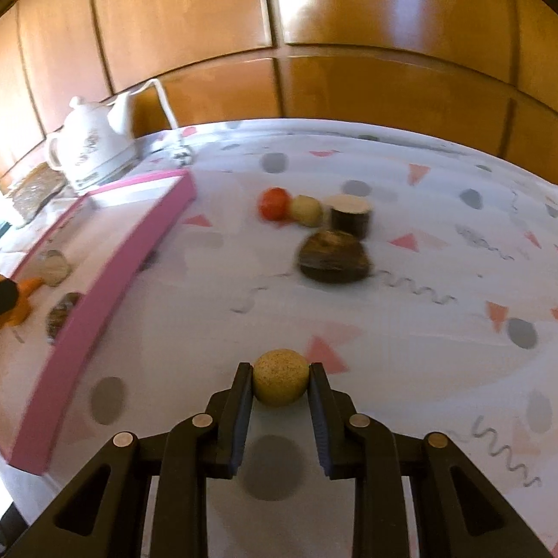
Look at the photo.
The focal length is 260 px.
[request] In the real world, how wide is the red fruit seen at <274, 202>? Round it. Write numbers in words.
[reply] three centimetres
[request] Out of the red fruit seen at <274, 202> and the tablecloth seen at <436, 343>, which is closer in?
[reply] the tablecloth
[request] If you measured straight from the small speckled ball fruit seen at <281, 377> to the tablecloth with a ruler, what would you get? Round it. Write numbers in words.
[reply] ten centimetres
[request] Width of the small speckled ball fruit seen at <281, 377> greater than 3.5 centimetres?
[reply] no
